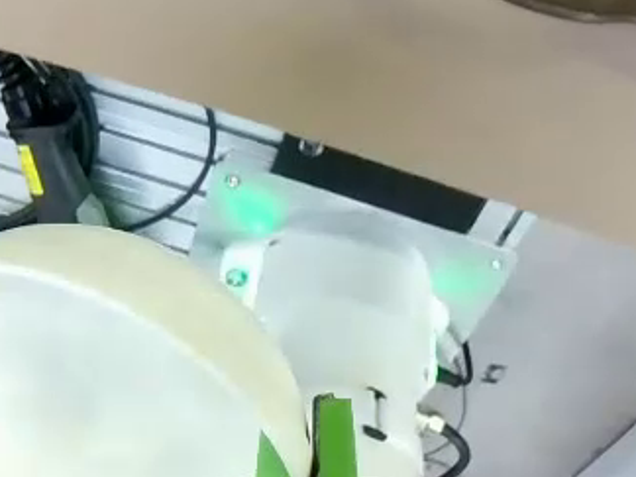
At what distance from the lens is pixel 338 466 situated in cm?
11.8

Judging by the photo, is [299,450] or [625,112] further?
[625,112]

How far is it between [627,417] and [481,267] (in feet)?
5.088

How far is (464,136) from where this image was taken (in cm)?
32.0

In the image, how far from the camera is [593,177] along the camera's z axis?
328 millimetres

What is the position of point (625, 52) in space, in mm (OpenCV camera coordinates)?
(135, -82, 287)

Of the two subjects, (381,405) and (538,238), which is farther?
(538,238)

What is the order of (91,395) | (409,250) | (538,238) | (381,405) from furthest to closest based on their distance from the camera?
(538,238) > (409,250) > (381,405) > (91,395)

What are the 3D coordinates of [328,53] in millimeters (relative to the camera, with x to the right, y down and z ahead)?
(5, -79, 299)

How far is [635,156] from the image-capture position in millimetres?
319

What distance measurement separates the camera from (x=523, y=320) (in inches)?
63.42

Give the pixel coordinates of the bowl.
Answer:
(52, 370)

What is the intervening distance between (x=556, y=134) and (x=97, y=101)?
32.0cm

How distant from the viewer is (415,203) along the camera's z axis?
506mm

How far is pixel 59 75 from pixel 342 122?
0.242 m

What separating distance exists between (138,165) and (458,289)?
0.265 m

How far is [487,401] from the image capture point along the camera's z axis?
180.6cm

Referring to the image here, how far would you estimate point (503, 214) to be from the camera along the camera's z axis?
52.1cm
